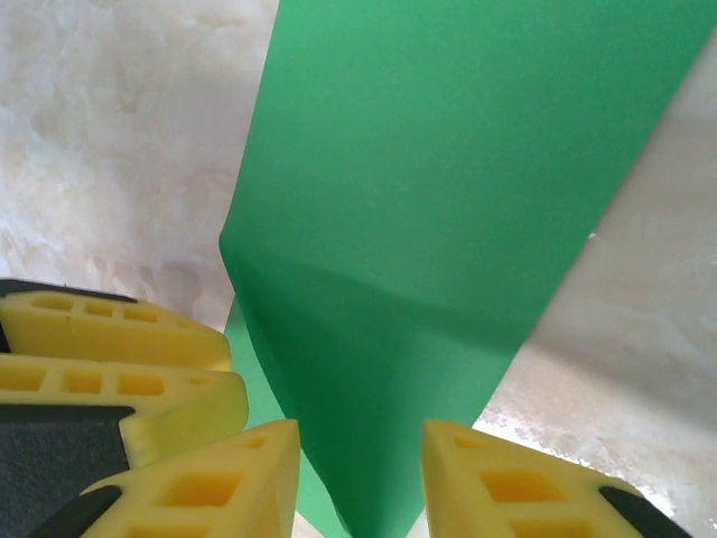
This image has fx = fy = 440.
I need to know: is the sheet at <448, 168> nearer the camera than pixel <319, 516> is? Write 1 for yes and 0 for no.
1
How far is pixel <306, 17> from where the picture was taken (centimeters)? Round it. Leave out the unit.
13
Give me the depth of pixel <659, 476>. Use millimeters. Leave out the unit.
102
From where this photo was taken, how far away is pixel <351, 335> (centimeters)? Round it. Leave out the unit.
14
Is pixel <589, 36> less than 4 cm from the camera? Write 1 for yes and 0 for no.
0
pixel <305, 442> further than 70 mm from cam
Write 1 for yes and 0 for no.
1
